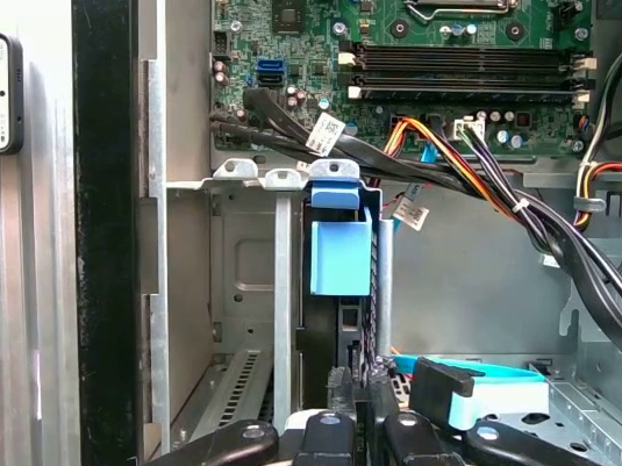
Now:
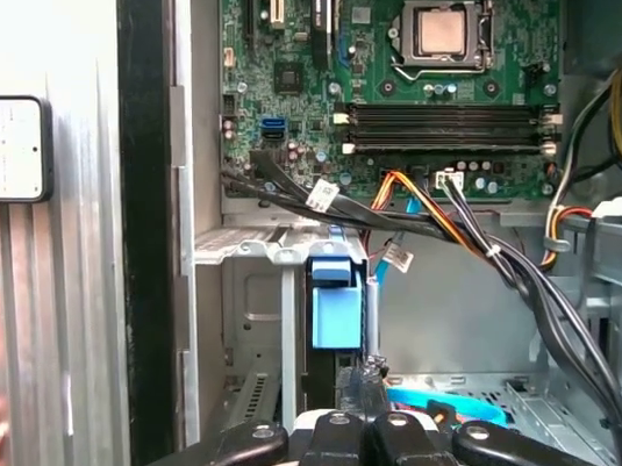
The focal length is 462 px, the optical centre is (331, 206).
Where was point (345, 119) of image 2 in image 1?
[352, 59]
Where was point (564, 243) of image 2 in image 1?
[599, 202]
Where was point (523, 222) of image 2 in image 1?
[549, 183]
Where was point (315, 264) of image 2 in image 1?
[316, 190]
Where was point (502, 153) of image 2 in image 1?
[528, 103]
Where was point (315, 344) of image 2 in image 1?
[314, 290]
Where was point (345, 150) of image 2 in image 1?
[352, 94]
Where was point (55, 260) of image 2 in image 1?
[24, 221]
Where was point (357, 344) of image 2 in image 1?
[366, 292]
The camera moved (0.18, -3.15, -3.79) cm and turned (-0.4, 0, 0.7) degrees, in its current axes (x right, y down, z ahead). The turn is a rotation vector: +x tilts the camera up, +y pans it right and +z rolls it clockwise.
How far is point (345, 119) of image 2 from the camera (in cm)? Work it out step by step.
Match in image 1: (352, 59)
Lens distortion: small
Without the rotation = (352, 59) rotated by (0.4, 0, -0.7) degrees = (350, 55)
Disparity in y = 55 - 119 = -64 px
Pixels from centre = 55 - 206 = -151 px
Depth = (focal length * move down - pixels from centre * move ahead) / disparity = (462 * (-3.15) - (-151) * (-3.79)) / (-64) = (-1455.3 - 572.29) / (-64) = -2027.59 / (-64) = 31.7 cm
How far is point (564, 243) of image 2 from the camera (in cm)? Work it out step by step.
Match in image 1: (599, 202)
Lens distortion: small
Without the rotation = (599, 202) rotated by (0.4, 0, -0.7) degrees = (599, 195)
Disparity in y = 195 - 243 = -48 px
Pixels from centre = 195 - 206 = -11 px
Depth = (focal length * move down - pixels from centre * move ahead) / disparity = (462 * (-3.15) - (-11) * (-3.79)) / (-48) = (-1455.3 - 41.69) / (-48) = -1496.99 / (-48) = 31.2 cm
